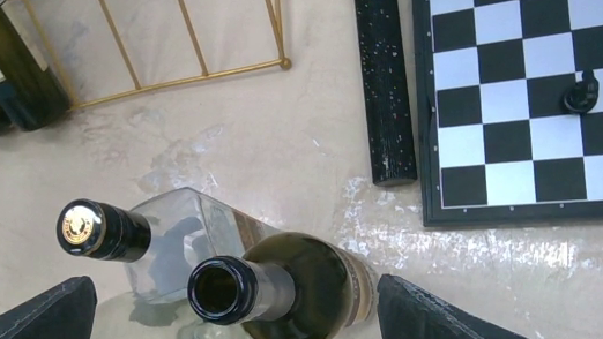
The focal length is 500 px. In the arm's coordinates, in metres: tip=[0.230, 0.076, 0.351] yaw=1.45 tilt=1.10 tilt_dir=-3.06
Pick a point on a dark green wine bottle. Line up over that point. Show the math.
Dark green wine bottle: at (276, 289)
Where the gripper would land: (334, 331)
Error right in the image ~ -0.011 m
Error up in the image ~ 0.016 m
Image right, in the arm's axes = (cos(yaw), sin(yaw)) = (cos(1.45), sin(1.45)) = (0.121, 0.993)
Image up, in the arm's axes = (-sin(yaw), cos(yaw)) = (-0.993, 0.121)
Move = error right * image right + error up * image up = -0.011 * (0.121, 0.993) + 0.016 * (-0.993, 0.121) = (-0.017, -0.009) m
New position = tip + move = (0.230, 0.076) + (-0.017, -0.009) = (0.213, 0.067) m
Distance to move = sqrt((-0.017)**2 + (-0.009)**2) = 0.019 m
Lined up to begin with (within 0.02 m)? 0.019 < 0.02, so yes
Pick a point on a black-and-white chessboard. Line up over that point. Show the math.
Black-and-white chessboard: at (538, 10)
Where the gripper would land: (334, 331)
Error right in the image ~ 0.160 m
Error up in the image ~ 0.268 m
Image right, in the arm's axes = (cos(yaw), sin(yaw)) = (cos(1.45), sin(1.45)) = (0.121, 0.993)
Image up, in the arm's axes = (-sin(yaw), cos(yaw)) = (-0.993, 0.121)
Move = error right * image right + error up * image up = 0.160 * (0.121, 0.993) + 0.268 * (-0.993, 0.121) = (-0.247, 0.191) m
New position = tip + move = (0.230, 0.076) + (-0.247, 0.191) = (-0.017, 0.267) m
Distance to move = sqrt((-0.247)**2 + 0.191**2) = 0.312 m
Lined up to begin with (within 0.02 m)? 0.312 >= 0.02, so no
